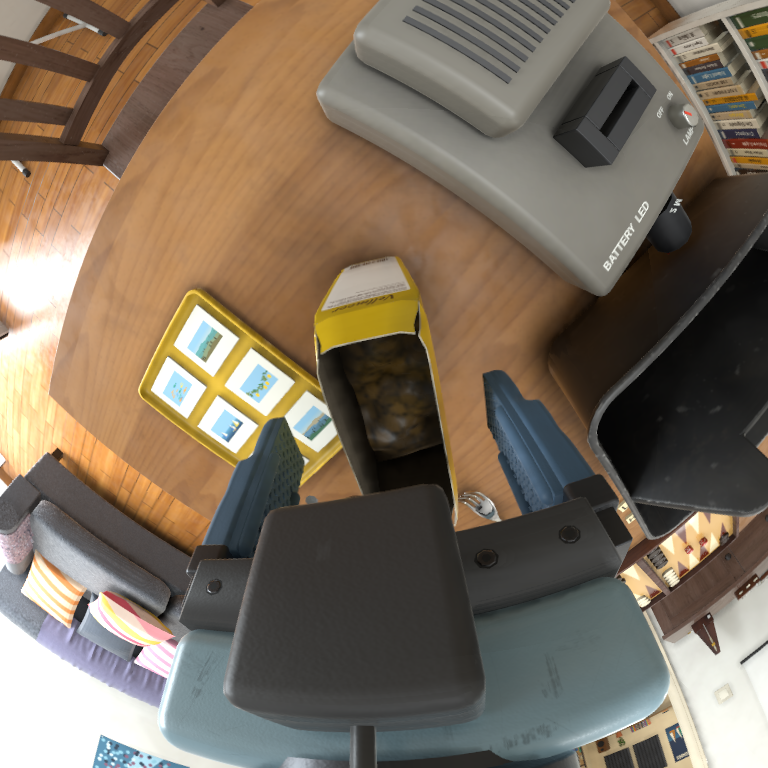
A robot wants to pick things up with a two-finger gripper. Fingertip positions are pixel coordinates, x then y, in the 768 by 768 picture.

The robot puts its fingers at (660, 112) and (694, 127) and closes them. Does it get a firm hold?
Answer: Yes

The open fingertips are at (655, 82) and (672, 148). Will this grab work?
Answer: No

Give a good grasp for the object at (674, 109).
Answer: [[668, 91], [686, 142]]

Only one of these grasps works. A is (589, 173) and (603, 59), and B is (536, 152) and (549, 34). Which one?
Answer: A

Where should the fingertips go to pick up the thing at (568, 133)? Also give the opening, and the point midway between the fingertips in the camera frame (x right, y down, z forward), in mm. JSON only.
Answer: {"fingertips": [[559, 68], [634, 155]], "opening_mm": 75, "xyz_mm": [136, -171, 144]}

